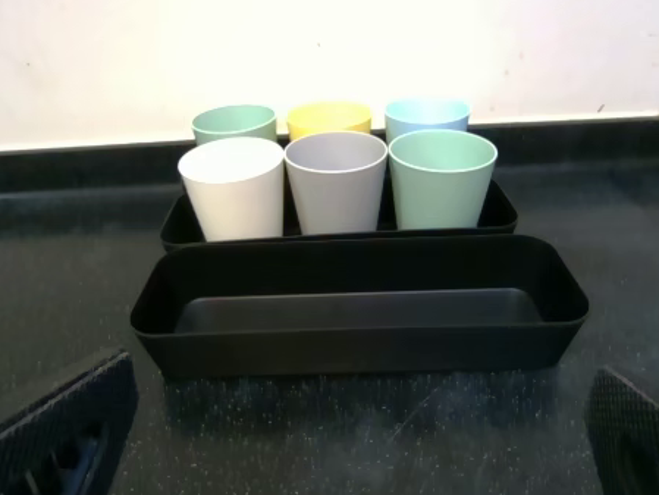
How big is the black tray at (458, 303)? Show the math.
Actual size ≈ 26.4 cm
Edge pixels: (132, 310), (585, 300)
Apparent size = √((585 − 132)² + (310 − 300)²) = 453 px
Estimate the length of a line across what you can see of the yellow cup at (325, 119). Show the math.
Actual size ≈ 7.1 cm
Edge pixels: (288, 123), (370, 115)
Apparent size = √((370 − 288)² + (123 − 115)²) = 82 px
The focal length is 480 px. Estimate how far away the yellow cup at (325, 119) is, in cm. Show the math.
Depth = focal length × actual size / apparent size = 480 × 7.1 / 82 = 41.6 cm
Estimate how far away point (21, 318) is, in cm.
34.1
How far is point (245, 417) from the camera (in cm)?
26.4
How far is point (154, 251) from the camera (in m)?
0.402
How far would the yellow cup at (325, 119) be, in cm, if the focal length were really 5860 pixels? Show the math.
Depth = focal length × actual size / apparent size = 5860 × 7.1 / 82 = 507.4 cm
